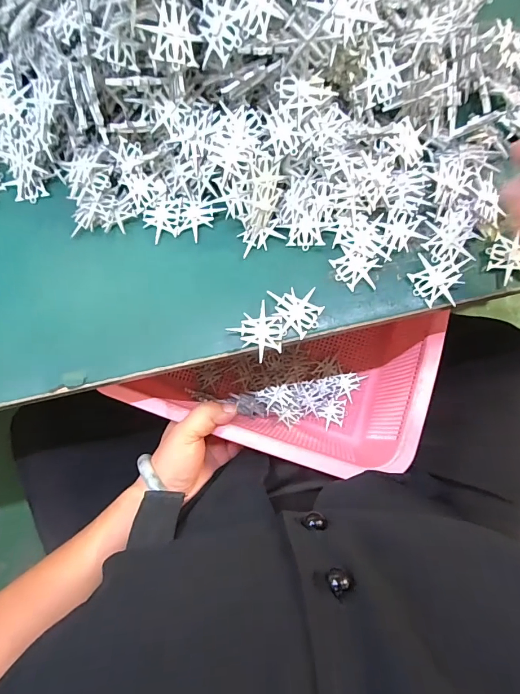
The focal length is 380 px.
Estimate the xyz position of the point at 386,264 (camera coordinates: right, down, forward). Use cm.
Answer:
(9.1, -5.9, 27.4)

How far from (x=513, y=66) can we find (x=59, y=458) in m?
0.58

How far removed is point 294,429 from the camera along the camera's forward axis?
374 mm

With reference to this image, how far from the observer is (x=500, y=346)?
0.47 metres

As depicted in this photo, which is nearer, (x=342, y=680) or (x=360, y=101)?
(x=342, y=680)

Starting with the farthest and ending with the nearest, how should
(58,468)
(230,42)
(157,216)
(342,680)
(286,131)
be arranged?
(58,468)
(157,216)
(286,131)
(230,42)
(342,680)

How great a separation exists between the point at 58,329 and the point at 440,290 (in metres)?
0.28

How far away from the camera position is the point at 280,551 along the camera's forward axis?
17.6 centimetres

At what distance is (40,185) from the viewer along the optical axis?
0.983ft

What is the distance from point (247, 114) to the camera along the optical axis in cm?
25.7

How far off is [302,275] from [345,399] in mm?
164

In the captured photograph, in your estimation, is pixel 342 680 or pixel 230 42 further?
pixel 230 42

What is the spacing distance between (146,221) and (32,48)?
5.59 inches

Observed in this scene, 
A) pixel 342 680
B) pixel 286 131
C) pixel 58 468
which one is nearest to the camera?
pixel 342 680

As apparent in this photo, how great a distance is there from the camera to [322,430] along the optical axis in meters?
0.38

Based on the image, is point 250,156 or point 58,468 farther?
point 58,468

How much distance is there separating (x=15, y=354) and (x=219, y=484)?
0.18m

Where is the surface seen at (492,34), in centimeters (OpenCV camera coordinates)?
(16.6, -22.4, 27.3)

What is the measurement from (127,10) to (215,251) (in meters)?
0.14

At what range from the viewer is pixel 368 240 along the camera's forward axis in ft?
0.88

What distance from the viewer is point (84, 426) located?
0.47 metres

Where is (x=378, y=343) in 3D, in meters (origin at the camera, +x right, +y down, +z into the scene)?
(0.125, -0.003, 0.401)

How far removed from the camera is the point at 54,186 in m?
0.30
